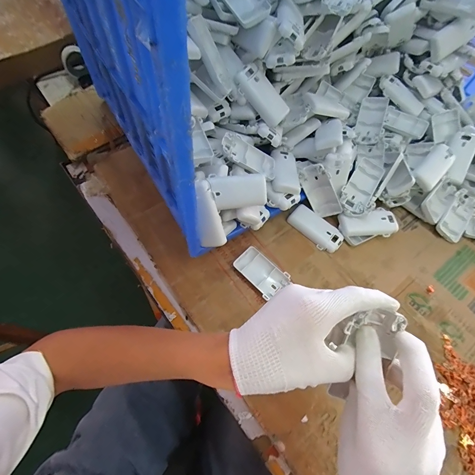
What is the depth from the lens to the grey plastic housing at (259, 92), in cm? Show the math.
Edges: (242, 69), (281, 121)
Physical size parallel to the image plane ≈ 10.1 cm
Size in the image = √((281 − 242)² + (121 − 69)²) = 65 px
Focal length ≈ 280 px
Distance from the camera = focal length × physical size / size in the image = 280 × 10.1 / 65 = 43.5 cm
